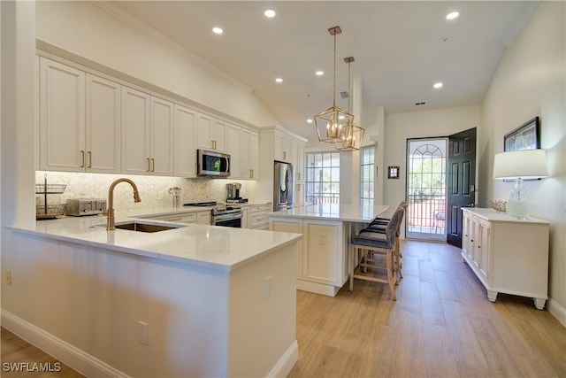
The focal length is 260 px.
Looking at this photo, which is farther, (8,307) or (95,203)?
(95,203)

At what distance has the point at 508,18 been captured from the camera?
336 cm

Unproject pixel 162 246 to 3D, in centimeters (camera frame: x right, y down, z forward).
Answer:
(-64, 30, 139)

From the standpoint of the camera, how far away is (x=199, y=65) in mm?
4520

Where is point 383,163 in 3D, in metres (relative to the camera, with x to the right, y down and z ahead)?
(2.38, -0.61, 6.26)

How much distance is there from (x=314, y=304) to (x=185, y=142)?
2947 millimetres

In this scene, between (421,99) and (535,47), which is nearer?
(535,47)

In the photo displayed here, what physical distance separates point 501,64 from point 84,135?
589 cm

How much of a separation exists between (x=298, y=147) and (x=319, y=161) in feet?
4.21

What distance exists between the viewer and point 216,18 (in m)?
3.45

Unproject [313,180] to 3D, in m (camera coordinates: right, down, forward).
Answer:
(0.92, -0.27, 7.93)

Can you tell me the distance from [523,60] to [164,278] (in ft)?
15.3

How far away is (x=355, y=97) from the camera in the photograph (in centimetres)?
483

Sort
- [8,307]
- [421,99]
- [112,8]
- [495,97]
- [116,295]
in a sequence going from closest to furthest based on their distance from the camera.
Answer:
1. [116,295]
2. [8,307]
3. [112,8]
4. [495,97]
5. [421,99]

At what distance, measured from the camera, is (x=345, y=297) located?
9.66ft

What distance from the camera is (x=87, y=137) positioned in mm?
2801

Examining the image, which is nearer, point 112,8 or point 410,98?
point 112,8

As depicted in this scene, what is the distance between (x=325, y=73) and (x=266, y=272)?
4.34 m

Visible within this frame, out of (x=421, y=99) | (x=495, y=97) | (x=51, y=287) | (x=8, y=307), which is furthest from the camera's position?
(x=421, y=99)

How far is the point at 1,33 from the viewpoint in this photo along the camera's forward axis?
2.14 metres

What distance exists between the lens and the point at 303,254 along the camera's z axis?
312cm

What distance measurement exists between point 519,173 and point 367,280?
1958mm

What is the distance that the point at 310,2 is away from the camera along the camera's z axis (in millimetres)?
3137
